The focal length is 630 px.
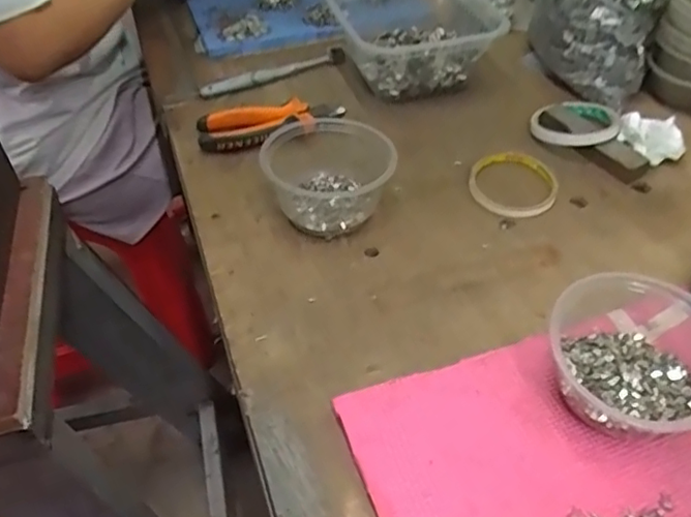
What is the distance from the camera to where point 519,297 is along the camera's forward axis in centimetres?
51.1

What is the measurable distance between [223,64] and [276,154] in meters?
0.229

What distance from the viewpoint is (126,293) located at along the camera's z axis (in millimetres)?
841

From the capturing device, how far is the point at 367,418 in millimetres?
425

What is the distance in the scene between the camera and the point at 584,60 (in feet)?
2.248

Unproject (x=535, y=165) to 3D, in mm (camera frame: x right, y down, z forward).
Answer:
(187, -91, 623)

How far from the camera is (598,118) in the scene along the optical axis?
68.0 centimetres

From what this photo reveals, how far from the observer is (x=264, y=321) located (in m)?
0.492

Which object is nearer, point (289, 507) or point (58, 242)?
point (289, 507)

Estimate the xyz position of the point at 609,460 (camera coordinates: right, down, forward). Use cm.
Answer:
(16.9, 12.9, 40.5)

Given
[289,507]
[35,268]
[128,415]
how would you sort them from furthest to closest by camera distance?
[128,415] → [35,268] → [289,507]

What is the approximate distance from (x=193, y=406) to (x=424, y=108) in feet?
2.104

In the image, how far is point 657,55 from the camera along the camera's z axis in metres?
0.685

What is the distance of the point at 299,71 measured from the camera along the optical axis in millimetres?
752

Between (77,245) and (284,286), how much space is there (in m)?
0.342

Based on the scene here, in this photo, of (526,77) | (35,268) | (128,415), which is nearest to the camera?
(35,268)

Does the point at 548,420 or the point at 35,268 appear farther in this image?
the point at 35,268

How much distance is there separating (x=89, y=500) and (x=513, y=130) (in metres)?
0.550

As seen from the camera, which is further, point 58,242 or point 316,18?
point 316,18

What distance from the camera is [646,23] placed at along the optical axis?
666 mm

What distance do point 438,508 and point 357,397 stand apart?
0.291 ft

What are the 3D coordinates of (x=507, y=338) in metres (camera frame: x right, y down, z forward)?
(0.123, 0.061, 0.480)

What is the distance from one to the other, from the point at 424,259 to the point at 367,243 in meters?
0.053
